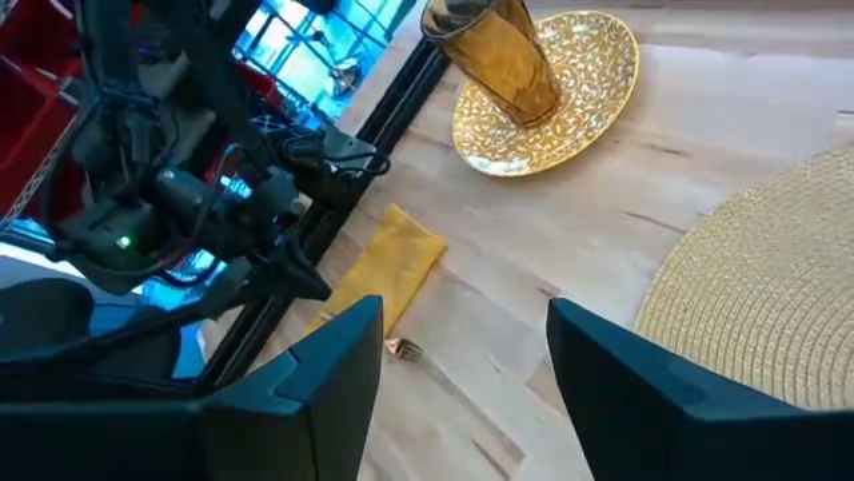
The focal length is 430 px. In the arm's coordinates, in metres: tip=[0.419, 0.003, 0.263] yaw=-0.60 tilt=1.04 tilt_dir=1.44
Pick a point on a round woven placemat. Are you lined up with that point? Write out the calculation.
Round woven placemat: at (749, 306)
Going straight down, the gripper lands at: (682, 426)
Error right in the image ~ 0.061 m
Error up in the image ~ 0.073 m
Image right, in the arm's axes = (cos(yaw), sin(yaw)) = (cos(-0.60), sin(-0.60)) = (0.825, -0.565)
Image up, in the arm's axes = (-sin(yaw), cos(yaw)) = (0.565, 0.825)
Move = error right * image right + error up * image up = 0.061 * (0.825, -0.565) + 0.073 * (0.565, 0.825) = (0.092, 0.026) m
Target = tip + move = (0.419, 0.003) + (0.092, 0.026) = (0.511, 0.029) m
Distance to move = sqrt(0.092**2 + 0.026**2) = 0.096 m
Lined up (within 0.02 m)? 0.096 >= 0.02, so no
